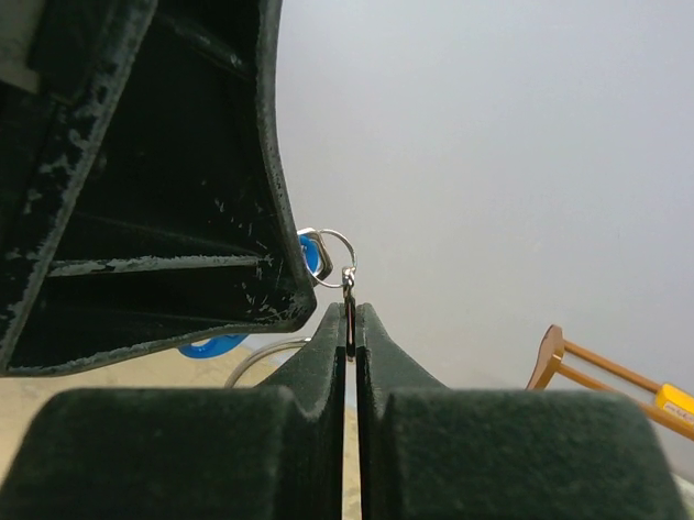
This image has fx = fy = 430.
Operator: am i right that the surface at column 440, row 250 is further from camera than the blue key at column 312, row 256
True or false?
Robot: true
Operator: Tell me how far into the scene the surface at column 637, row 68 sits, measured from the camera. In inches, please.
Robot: 22.0
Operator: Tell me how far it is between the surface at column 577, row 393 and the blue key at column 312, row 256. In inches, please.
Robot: 3.6
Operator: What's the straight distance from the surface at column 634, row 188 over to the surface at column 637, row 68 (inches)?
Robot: 6.2
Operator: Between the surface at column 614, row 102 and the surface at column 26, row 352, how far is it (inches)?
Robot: 27.3
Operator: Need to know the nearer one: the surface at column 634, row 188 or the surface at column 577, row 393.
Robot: surface at column 577, row 393
